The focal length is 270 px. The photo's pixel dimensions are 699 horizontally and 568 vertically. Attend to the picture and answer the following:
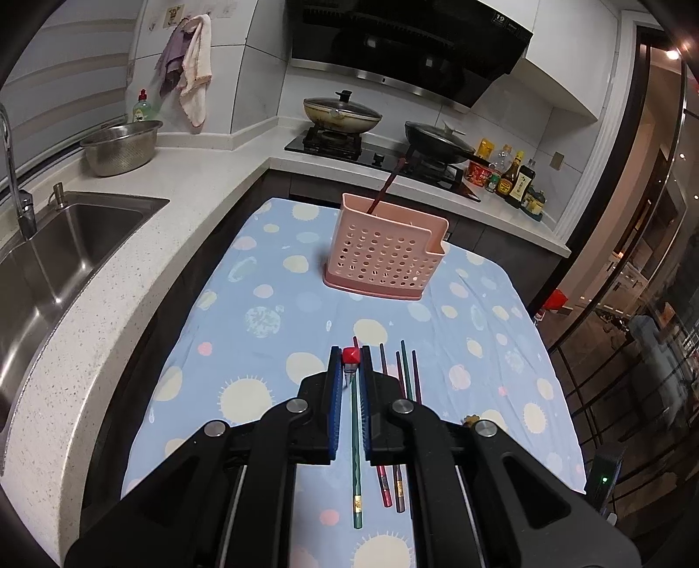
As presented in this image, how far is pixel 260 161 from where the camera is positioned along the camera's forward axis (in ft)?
2.25

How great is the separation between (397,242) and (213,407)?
335 mm

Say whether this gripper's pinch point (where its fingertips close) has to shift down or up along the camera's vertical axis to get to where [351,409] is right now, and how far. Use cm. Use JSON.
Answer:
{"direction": "down", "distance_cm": 11.6}

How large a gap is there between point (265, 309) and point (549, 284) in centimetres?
133.6

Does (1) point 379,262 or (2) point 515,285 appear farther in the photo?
(2) point 515,285

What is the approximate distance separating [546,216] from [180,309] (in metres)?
1.54

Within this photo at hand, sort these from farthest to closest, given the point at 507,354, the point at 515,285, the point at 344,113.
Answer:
the point at 515,285, the point at 344,113, the point at 507,354

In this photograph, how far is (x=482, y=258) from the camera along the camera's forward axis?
2.205 ft

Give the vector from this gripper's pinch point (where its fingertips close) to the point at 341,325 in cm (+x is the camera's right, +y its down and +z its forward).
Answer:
(-1.2, 2.7, 26.5)

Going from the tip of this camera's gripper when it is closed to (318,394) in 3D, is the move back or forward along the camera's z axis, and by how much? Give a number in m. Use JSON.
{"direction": "back", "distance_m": 0.046}

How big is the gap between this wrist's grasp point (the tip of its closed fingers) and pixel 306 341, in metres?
0.24

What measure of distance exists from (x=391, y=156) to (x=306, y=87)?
0.56 meters

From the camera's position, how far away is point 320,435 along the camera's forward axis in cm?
6.7

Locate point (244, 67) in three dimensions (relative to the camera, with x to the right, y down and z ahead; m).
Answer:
(-0.320, -0.655, 0.573)

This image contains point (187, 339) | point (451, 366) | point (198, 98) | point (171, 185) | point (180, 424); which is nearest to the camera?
point (180, 424)

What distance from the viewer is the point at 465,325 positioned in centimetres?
46.5

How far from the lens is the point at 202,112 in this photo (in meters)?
0.62

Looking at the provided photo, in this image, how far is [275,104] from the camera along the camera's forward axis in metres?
1.05

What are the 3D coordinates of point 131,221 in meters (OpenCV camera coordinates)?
(-0.398, -0.113, 0.360)

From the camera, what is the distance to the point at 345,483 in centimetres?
22.7

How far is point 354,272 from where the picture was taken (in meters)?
0.44

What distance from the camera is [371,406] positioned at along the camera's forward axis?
77 mm

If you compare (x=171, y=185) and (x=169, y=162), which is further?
(x=169, y=162)

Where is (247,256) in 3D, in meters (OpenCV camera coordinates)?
(-0.182, -0.049, 0.453)

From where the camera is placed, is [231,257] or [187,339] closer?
[187,339]

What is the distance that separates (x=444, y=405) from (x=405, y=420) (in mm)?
312

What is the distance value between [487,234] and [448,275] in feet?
1.60
